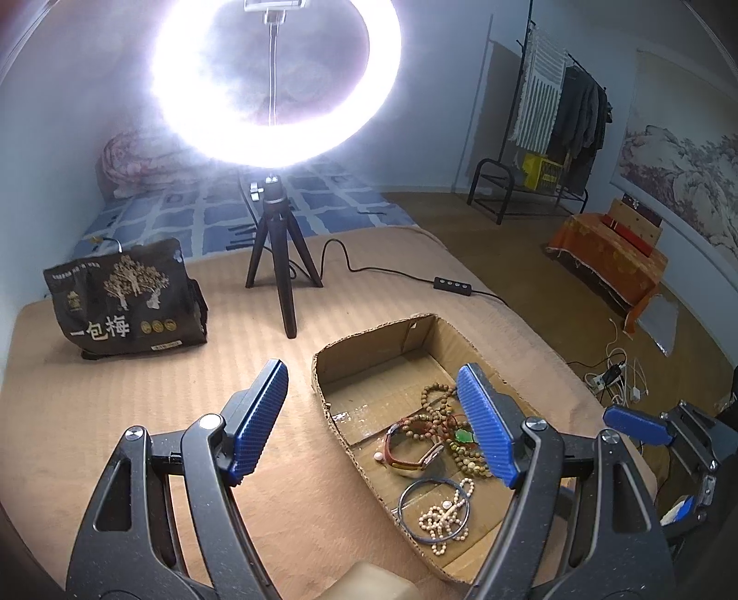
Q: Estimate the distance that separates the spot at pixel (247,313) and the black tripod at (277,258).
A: 10.8 cm
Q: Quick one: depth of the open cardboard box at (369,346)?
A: 31.3 cm
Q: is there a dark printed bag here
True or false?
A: True
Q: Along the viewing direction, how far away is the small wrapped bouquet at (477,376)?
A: Not visible
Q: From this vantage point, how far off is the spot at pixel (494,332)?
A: 41.9 cm
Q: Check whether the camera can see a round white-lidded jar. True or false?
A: False
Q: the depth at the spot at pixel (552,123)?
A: 149.9 cm
